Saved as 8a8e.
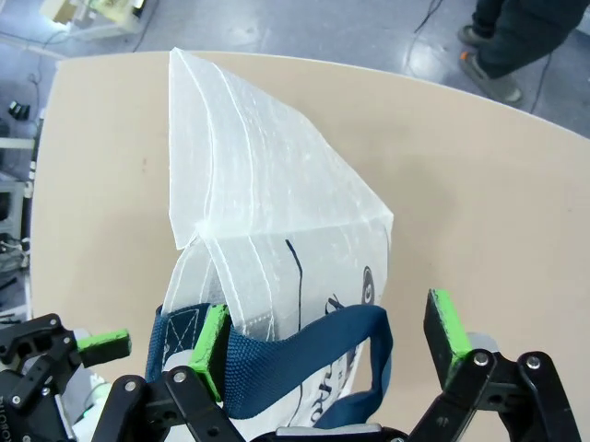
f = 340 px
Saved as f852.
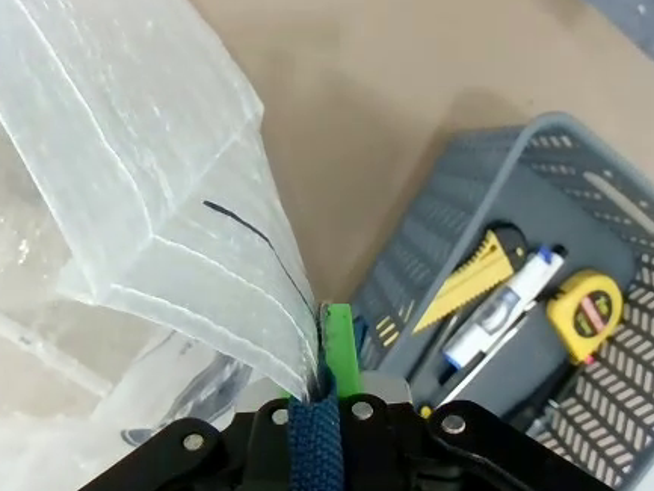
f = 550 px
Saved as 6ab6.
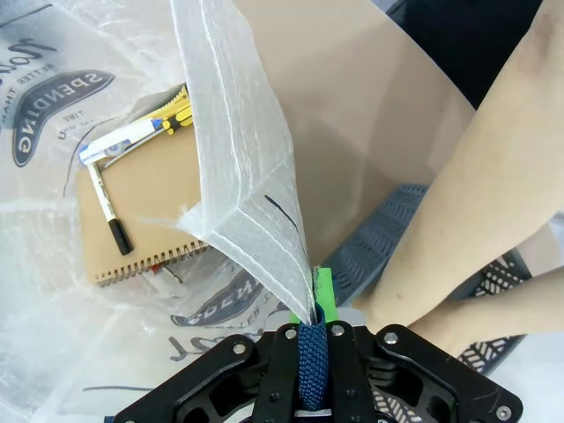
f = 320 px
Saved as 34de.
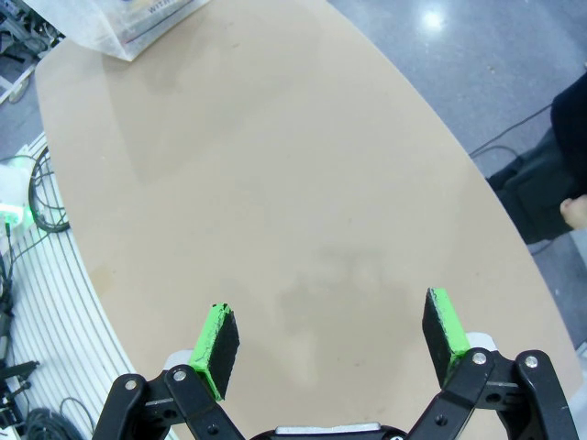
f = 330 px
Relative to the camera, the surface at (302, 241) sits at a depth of 13.4 inches.
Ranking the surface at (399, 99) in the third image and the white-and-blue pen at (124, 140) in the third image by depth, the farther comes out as the surface at (399, 99) in the third image.
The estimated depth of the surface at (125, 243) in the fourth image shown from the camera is 14.5 inches.
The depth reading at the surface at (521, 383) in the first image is 3.1 inches.
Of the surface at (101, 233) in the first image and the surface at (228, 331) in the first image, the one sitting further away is the surface at (101, 233) in the first image.
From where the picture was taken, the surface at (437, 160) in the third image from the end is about 14.6 inches away.
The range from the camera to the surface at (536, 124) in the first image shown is 12.4 inches.
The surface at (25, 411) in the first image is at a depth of 4.6 inches.
